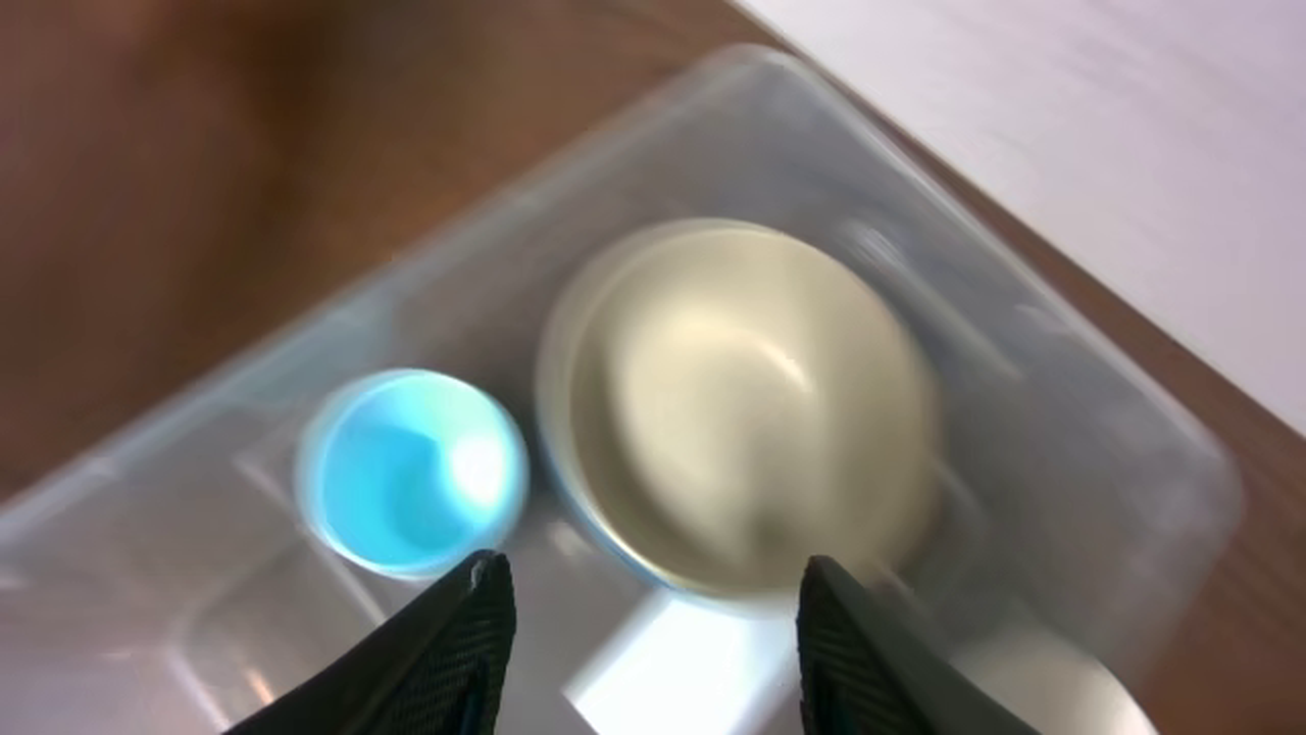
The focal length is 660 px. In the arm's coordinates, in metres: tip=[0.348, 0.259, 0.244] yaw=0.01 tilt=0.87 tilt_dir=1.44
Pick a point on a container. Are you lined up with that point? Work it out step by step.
Container: pixel (184, 605)
Where the gripper would land if it went straight down: (561, 652)
Error right in the image ≈ -0.175 m
Error up in the image ≈ 0.017 m
Image right, in the arm's axes = (cos(yaw), sin(yaw)) = (cos(0.01), sin(0.01)) = (1.000, 0.010)
Image up, in the arm's axes = (-sin(yaw), cos(yaw)) = (-0.010, 1.000)
Move = error right × image right + error up × image up = -0.175 × (1.000, 0.010) + 0.017 × (-0.010, 1.000) = (-0.175, 0.015) m
Target = tip + move = (0.348, 0.259) + (-0.175, 0.015) = (0.173, 0.274) m
Distance to move = √((-0.175)² + 0.015²) = 0.176 m
Lined up (within 0.02 m)? 0.176 ≥ 0.02, so no
